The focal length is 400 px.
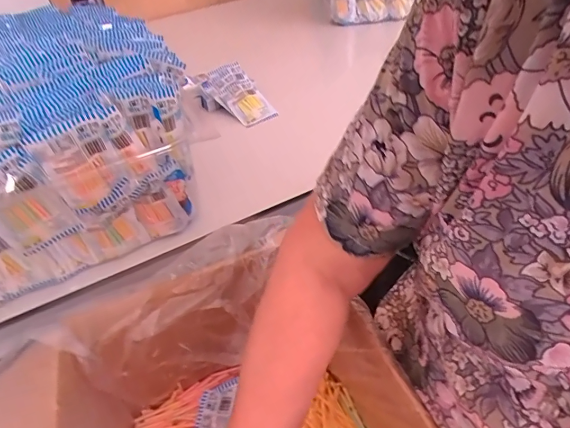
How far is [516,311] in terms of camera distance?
201mm

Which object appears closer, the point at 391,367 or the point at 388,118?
the point at 388,118

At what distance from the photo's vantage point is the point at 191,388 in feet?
1.675

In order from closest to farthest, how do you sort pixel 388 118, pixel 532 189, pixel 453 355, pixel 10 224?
pixel 532 189 < pixel 388 118 < pixel 453 355 < pixel 10 224

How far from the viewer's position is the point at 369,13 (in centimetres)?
103.8

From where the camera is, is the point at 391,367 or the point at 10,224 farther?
the point at 10,224

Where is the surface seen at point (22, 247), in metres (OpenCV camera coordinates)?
(-0.261, 0.033, 0.394)

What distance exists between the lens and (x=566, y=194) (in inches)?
6.61

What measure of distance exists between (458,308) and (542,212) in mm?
77

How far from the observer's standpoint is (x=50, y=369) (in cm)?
35.3

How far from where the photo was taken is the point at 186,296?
403 millimetres

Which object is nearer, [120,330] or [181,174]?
[120,330]

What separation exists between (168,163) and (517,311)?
1.124ft

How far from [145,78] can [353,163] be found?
0.269 meters

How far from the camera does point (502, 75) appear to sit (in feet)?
0.603

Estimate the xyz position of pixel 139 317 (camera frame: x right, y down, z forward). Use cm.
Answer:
(-14.0, 9.9, 38.2)

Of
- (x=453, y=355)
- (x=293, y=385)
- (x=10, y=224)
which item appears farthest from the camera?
(x=10, y=224)

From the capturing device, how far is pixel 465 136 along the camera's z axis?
0.205m

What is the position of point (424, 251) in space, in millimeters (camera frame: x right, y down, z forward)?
(90, 25, 257)

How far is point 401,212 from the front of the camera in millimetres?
253

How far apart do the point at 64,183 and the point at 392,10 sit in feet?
3.128

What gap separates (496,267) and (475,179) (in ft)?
0.156

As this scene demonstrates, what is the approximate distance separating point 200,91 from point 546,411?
27.57 inches
